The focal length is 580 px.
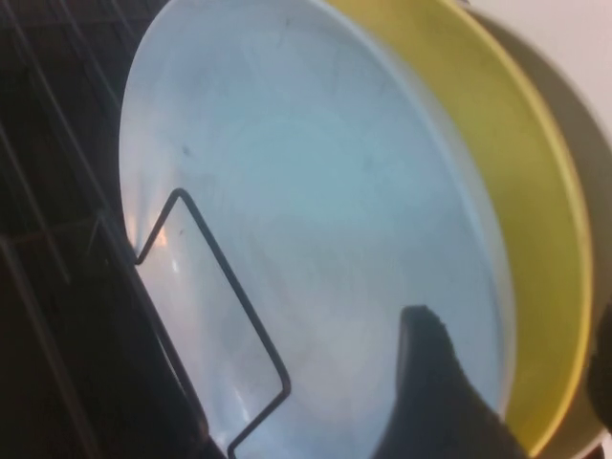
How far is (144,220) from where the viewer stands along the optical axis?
0.253 m

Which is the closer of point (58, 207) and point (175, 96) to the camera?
point (175, 96)

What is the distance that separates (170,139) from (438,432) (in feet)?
0.590

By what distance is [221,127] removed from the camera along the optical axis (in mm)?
208

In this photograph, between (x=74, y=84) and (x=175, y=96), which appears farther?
(x=74, y=84)

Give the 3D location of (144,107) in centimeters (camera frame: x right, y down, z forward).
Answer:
(-5.8, -4.9, 22.1)

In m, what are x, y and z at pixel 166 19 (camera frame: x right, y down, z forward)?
(-0.042, -0.070, 0.188)

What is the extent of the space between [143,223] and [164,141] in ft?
0.144

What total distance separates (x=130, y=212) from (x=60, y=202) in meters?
0.050

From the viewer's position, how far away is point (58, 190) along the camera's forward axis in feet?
0.931

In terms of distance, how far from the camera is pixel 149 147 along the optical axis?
232 millimetres

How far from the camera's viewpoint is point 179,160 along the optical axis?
229mm

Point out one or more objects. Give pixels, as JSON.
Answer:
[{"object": "yellow plate", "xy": [535, 210]}, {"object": "blue plate", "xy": [287, 191]}]

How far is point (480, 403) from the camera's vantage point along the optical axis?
78 mm

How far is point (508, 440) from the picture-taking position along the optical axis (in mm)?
69

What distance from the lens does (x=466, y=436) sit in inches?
2.73

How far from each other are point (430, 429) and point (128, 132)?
192mm
